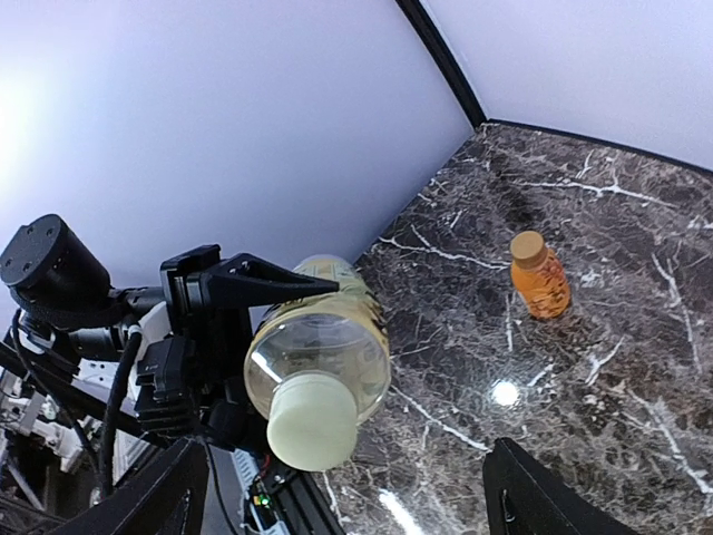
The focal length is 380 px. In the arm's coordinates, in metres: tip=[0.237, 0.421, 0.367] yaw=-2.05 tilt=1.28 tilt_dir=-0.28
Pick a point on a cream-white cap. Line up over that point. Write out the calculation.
Cream-white cap: pixel (313, 411)
Where the gripper would land: (538, 516)
Error right in the image ≈ -0.016 m
Error up in the image ≈ 0.021 m
Image right, in the arm's axes = (cos(yaw), sin(yaw)) = (cos(-2.05), sin(-2.05)) = (-0.461, -0.887)
Image up, in the arm's axes = (-sin(yaw), cos(yaw)) = (0.887, -0.461)
Move = error right × image right + error up × image up = -0.016 × (-0.461, -0.887) + 0.021 × (0.887, -0.461) = (0.026, 0.005) m
Target = tip + move = (0.237, 0.421) + (0.026, 0.005) = (0.263, 0.426) m
Distance to move = √(0.026² + 0.005²) = 0.026 m
Lined up to begin with (within 0.02 m)? 0.026 ≥ 0.02, so no
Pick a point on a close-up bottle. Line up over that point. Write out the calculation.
Close-up bottle: pixel (298, 381)
Where the gripper would land: (538, 516)
Error right in the image ≈ -0.024 m
Error up in the image ≈ 0.034 m
Image right, in the arm's axes = (cos(yaw), sin(yaw)) = (cos(-2.05), sin(-2.05)) = (-0.461, -0.887)
Image up, in the arm's axes = (-sin(yaw), cos(yaw)) = (0.887, -0.461)
Move = error right × image right + error up × image up = -0.024 × (-0.461, -0.887) + 0.034 × (0.887, -0.461) = (0.041, 0.006) m
Target = tip + move = (0.237, 0.421) + (0.041, 0.006) = (0.278, 0.427) m
Distance to move = √(0.041² + 0.006²) = 0.041 m
Lined up to begin with (within 0.02 m)? 0.041 ≥ 0.02, so no
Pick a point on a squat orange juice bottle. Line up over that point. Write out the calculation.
Squat orange juice bottle: pixel (538, 272)
Where the gripper would land: (538, 516)
Error right in the image ≈ 0.077 m
Error up in the image ≈ 0.235 m
Image right, in the arm's axes = (cos(yaw), sin(yaw)) = (cos(-2.05), sin(-2.05)) = (-0.461, -0.887)
Image up, in the arm's axes = (-sin(yaw), cos(yaw)) = (0.887, -0.461)
Move = error right × image right + error up × image up = 0.077 × (-0.461, -0.887) + 0.235 × (0.887, -0.461) = (0.173, -0.177) m
Target = tip + move = (0.237, 0.421) + (0.173, -0.177) = (0.410, 0.244) m
Distance to move = √(0.173² + (-0.177)²) = 0.248 m
Lined up to begin with (within 0.02 m)? 0.248 ≥ 0.02, so no
